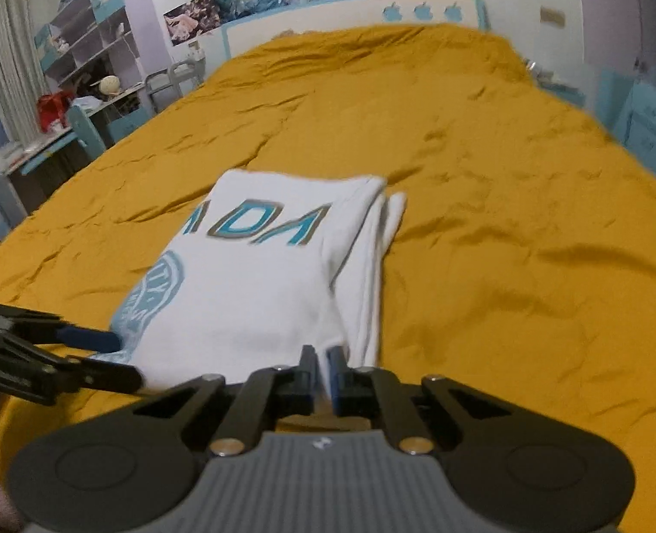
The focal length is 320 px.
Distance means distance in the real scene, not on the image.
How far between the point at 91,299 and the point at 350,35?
5.264ft

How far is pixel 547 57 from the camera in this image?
4.182 feet

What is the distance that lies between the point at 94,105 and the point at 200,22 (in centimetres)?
97.9

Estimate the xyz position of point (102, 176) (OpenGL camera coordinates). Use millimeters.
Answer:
(-656, 271, -755)

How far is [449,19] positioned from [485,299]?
1.898 meters

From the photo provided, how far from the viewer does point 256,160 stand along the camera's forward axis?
0.576 metres

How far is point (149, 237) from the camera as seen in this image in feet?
1.413

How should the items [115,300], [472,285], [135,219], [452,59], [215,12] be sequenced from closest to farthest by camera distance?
1. [472,285]
2. [115,300]
3. [135,219]
4. [452,59]
5. [215,12]

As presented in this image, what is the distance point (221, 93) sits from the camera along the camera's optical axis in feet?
4.387

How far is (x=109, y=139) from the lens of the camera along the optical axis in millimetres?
1913

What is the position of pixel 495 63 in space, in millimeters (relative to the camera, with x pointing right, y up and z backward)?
(719, 881, -1060)

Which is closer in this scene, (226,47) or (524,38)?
(524,38)

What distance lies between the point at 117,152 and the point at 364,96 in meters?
0.852

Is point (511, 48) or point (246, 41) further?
point (246, 41)

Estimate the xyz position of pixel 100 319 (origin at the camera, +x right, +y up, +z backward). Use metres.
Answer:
(-0.258, -0.058, -0.300)

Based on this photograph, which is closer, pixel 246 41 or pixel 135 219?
pixel 135 219

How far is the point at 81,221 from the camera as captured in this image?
53.3 centimetres

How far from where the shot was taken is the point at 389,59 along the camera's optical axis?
4.120 feet

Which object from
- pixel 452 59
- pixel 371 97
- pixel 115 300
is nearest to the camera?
pixel 115 300

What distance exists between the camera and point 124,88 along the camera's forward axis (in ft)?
5.732

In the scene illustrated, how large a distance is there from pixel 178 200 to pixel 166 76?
179.5 centimetres

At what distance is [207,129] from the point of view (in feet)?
2.822

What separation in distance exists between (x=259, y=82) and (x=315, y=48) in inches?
13.13
